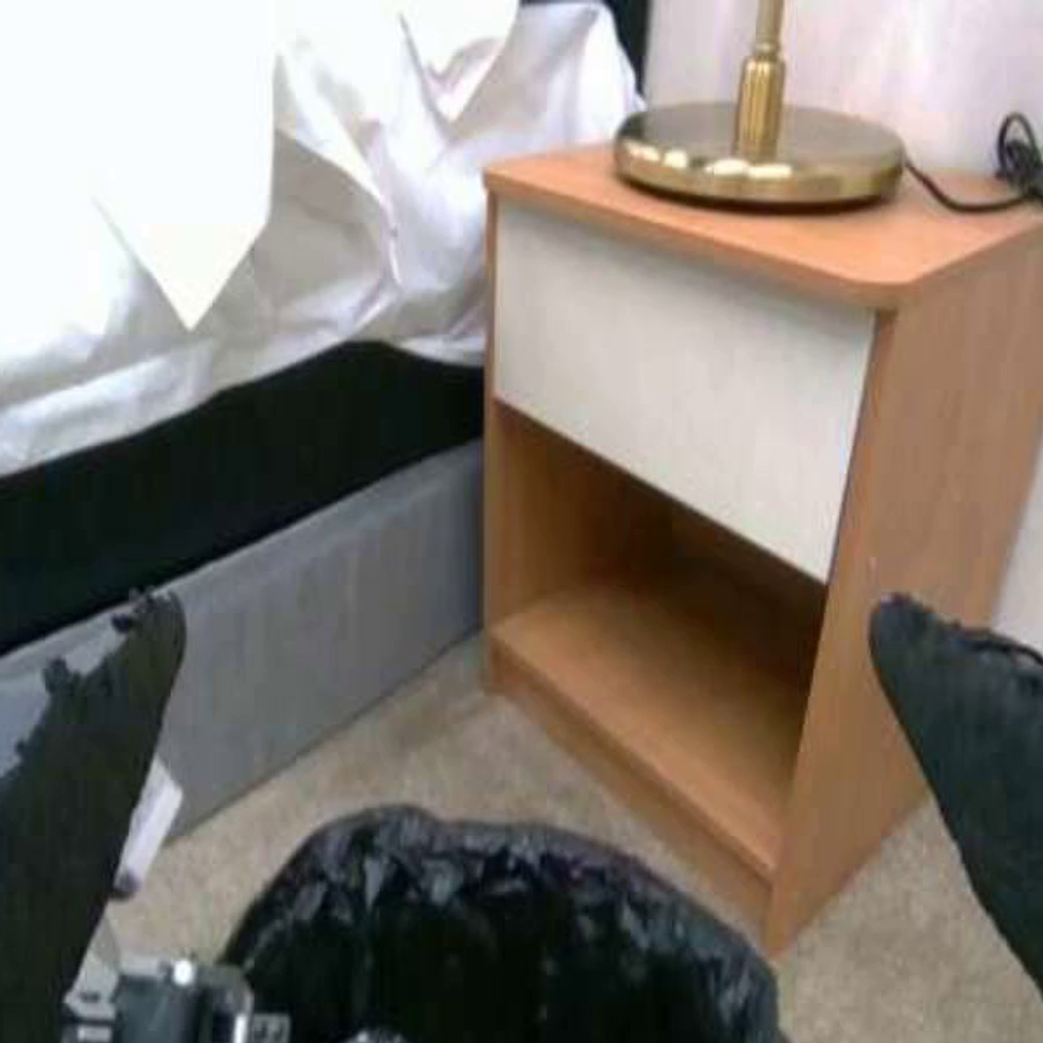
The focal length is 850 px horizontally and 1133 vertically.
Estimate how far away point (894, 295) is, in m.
0.525
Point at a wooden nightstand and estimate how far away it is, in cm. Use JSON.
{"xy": [768, 423], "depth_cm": 60.8}
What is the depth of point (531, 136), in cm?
91.0
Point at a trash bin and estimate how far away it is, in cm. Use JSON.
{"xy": [587, 1016], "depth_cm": 42.1}
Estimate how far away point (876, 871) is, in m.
0.801
